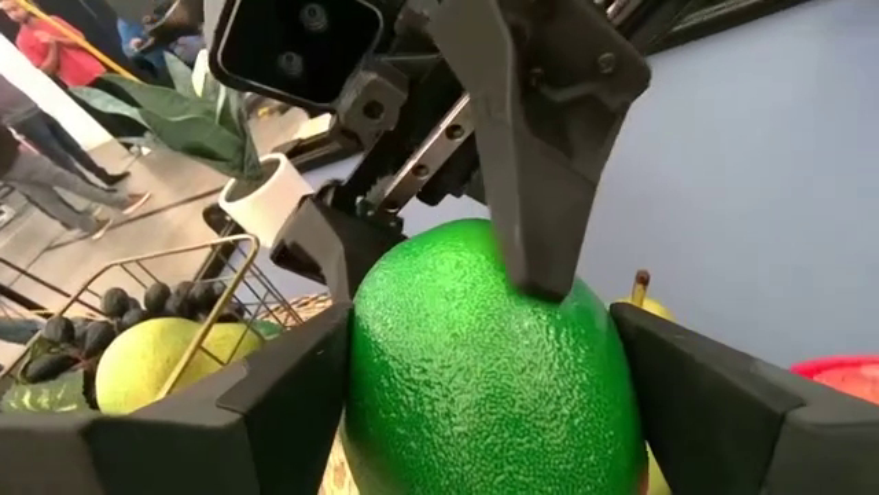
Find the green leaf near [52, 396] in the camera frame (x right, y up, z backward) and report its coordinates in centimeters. (-23.3, -8.7, -26.3)
